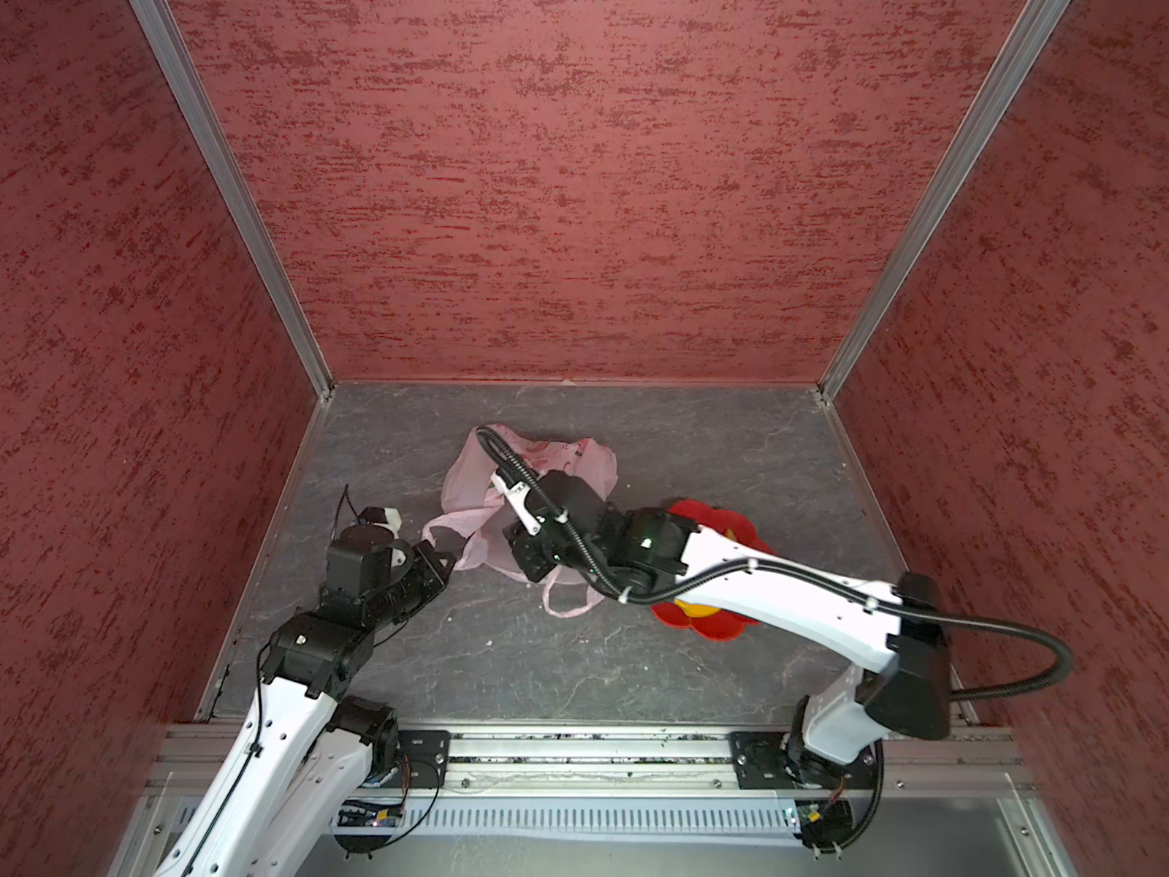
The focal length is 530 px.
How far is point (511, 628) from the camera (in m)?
0.882
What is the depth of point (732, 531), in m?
0.962
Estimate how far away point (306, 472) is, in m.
1.112
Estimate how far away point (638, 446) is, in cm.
112.9
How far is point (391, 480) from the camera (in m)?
1.069
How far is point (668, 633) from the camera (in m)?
0.878
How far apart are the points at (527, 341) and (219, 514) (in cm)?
67.1
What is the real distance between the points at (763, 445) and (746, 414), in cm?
9.2
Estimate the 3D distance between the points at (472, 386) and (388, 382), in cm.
20.1
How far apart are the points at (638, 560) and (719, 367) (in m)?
0.841
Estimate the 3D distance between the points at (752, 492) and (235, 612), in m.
0.994
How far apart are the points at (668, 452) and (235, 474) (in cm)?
83.0
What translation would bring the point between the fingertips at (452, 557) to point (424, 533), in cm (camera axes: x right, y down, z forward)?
-3.4, -4.2, -3.0
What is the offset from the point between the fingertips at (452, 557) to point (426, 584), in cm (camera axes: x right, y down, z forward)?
-1.4, 1.0, -10.2
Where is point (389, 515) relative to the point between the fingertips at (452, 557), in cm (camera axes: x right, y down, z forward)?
-7.5, -7.0, -5.3
